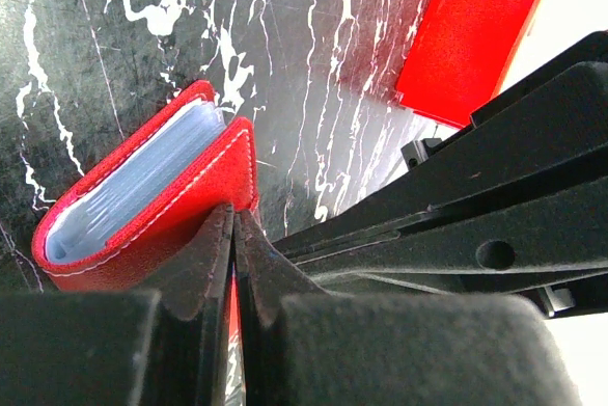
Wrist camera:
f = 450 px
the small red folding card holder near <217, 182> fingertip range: 0.020m
